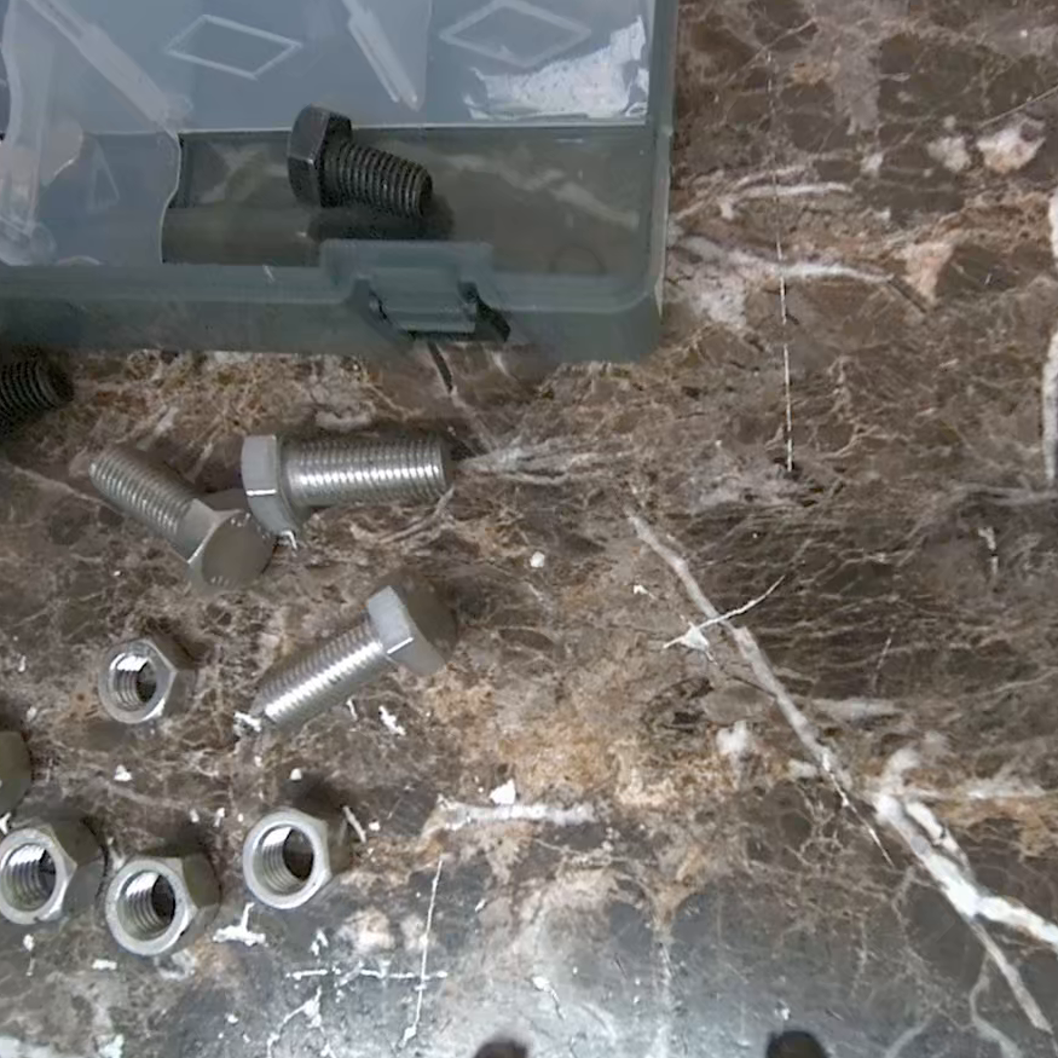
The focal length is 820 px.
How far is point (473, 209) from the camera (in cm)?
22.9
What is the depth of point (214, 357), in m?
0.237
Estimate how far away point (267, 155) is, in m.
0.238
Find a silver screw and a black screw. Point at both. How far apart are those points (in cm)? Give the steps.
Silver screw: at (209, 530), depth ≈ 20.6 cm
Black screw: at (339, 173), depth ≈ 21.5 cm
Offset across the image ≈ 9.3 cm
Depth offset = 21.5 - 20.6 = 0.9 cm
Straight-line distance = √(offset across the image² + depth offset²) = √(9.3² + 0.9²) = 9.3 cm
